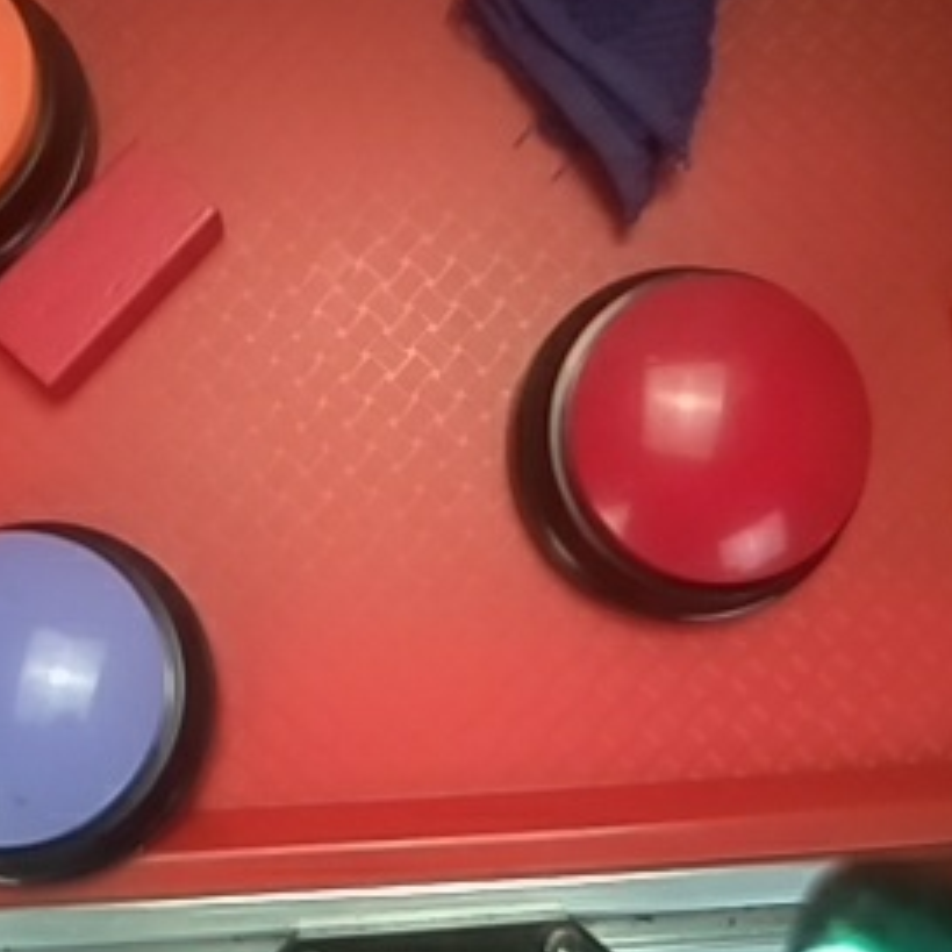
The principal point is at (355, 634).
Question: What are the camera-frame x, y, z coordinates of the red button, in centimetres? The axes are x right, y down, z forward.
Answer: (8.0, -4.6, 26.2)

